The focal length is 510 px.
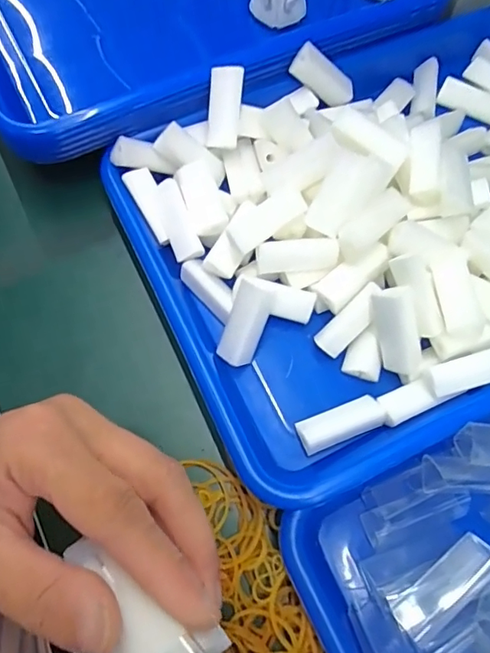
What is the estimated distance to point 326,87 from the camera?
0.344 m

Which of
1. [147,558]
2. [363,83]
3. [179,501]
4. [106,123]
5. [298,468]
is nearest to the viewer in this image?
[147,558]

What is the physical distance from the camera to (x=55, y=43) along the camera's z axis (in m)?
0.495

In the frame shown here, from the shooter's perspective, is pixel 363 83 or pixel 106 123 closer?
pixel 106 123

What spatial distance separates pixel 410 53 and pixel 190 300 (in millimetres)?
244

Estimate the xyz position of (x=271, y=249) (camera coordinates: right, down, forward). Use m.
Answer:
(0.015, -0.043, 0.283)

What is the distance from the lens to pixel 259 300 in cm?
27.1

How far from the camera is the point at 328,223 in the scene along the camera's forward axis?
28.6cm

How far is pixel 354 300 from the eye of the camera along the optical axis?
0.281m

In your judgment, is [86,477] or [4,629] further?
[4,629]

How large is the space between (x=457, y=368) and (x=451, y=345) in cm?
1.4

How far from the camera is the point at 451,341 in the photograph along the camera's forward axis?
0.269 metres

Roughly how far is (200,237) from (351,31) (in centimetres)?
17.9

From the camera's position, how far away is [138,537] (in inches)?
6.15

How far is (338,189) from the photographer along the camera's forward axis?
0.285m

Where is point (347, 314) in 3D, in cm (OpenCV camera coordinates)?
(5.7, -0.7, 27.9)

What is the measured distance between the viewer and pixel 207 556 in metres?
0.178

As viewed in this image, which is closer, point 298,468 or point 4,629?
point 298,468

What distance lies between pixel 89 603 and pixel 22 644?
26.0 centimetres

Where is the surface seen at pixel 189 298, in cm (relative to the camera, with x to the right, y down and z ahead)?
(-3.4, -1.7, 30.7)

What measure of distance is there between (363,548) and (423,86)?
0.307 metres

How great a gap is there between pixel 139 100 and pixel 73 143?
1.87 inches

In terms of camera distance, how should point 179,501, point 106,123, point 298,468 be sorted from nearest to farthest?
1. point 179,501
2. point 298,468
3. point 106,123
